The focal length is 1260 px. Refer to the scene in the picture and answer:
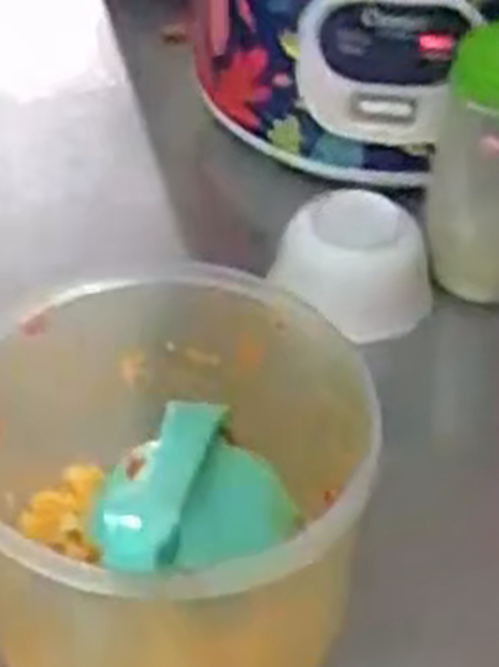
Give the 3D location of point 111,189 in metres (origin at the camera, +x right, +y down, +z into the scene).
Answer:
(-0.084, -0.088, 0.767)

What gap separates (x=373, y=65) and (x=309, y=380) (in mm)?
221

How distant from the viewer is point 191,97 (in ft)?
3.178

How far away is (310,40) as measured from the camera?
698mm

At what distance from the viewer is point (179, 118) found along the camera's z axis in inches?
39.13

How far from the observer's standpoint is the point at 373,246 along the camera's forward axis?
2.210 feet

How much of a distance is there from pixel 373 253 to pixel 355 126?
95 mm

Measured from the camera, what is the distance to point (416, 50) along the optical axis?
2.240 ft

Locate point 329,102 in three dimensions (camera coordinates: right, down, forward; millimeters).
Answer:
(45, -132, 723)

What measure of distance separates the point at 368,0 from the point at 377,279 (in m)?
0.148

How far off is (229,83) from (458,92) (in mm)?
147

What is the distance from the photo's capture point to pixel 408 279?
68.1cm

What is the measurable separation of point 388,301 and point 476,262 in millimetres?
51

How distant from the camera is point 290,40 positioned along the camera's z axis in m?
0.703

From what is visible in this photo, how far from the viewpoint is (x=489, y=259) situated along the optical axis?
691 millimetres

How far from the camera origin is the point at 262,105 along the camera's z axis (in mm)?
748

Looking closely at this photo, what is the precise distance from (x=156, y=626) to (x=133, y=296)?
0.450 feet

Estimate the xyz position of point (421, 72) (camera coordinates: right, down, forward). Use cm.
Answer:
(9.3, -14.2, 69.2)
